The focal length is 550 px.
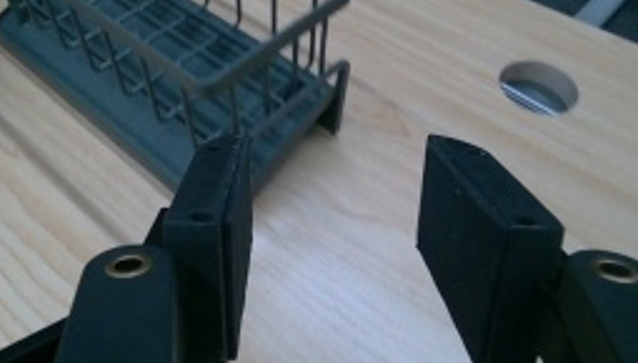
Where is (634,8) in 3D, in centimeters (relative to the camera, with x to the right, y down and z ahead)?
(84.8, -46.7, 148.3)

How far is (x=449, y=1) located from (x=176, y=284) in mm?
386

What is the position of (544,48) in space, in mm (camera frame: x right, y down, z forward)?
(154, -91, 377)

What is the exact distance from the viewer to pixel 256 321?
25.3 centimetres

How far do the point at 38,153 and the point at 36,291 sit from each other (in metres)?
0.088

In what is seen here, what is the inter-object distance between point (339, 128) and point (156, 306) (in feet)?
0.874

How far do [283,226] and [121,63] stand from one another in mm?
142

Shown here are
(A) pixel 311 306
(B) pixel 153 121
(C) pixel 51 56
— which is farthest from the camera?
(C) pixel 51 56

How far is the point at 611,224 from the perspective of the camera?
0.295m

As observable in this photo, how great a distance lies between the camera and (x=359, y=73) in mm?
355

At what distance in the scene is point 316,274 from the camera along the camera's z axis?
0.269 meters

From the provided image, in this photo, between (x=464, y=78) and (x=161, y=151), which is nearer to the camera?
(x=161, y=151)

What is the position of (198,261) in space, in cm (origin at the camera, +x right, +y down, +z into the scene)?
(-1.6, 1.1, 7.3)

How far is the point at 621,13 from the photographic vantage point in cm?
147.1

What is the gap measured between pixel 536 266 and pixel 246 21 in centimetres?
34.3

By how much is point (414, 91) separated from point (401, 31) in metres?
0.060

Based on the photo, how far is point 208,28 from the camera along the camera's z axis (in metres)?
0.346

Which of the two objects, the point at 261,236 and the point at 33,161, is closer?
the point at 261,236

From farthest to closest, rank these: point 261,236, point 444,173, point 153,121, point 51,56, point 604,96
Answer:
1. point 604,96
2. point 51,56
3. point 153,121
4. point 261,236
5. point 444,173

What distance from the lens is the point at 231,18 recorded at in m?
0.385

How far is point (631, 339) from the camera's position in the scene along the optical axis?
0.059m

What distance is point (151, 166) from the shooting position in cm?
29.1
